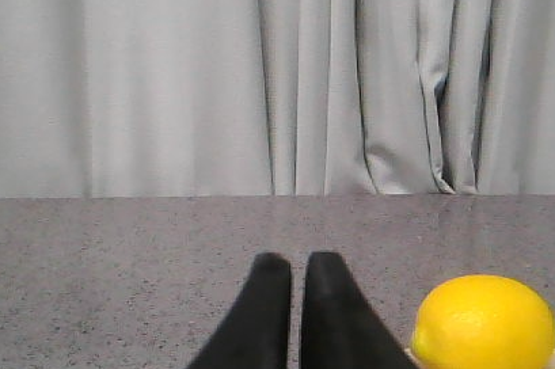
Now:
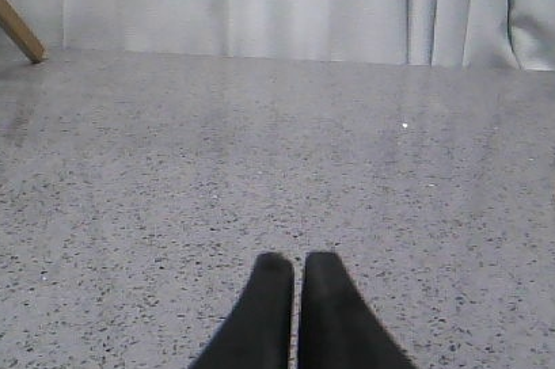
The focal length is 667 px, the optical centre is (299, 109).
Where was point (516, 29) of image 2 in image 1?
[371, 156]
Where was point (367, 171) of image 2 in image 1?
hidden
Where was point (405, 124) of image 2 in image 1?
hidden
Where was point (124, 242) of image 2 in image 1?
out of view
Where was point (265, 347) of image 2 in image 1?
on the gripper
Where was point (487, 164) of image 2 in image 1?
hidden
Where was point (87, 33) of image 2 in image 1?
out of view
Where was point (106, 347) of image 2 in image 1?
out of view
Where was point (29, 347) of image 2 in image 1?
out of view
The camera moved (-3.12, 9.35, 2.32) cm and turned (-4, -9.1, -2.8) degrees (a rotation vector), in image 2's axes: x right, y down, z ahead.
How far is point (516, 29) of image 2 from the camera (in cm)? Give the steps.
Same point in image 1: (371, 156)
Lens distortion: small
With the camera's turn undone = (371, 156) rotated by (4, 9.1, 2.8) degrees = (479, 116)
Disparity in y = 116 − 29 = 87 px
Pixels from centre = 116 − 109 = 7 px
Depth = (focal length × move down − pixels from centre × move ahead) ÷ disparity = (667 × 9.35 − 7 × 2.32) ÷ 87 = (6236.45 − 16.24) ÷ 87 = 6220.21 ÷ 87 = 71.5 cm
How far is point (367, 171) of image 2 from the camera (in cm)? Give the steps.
Same point in image 1: hidden, so can't triangulate
Depth by eye ≈ 44.1 cm
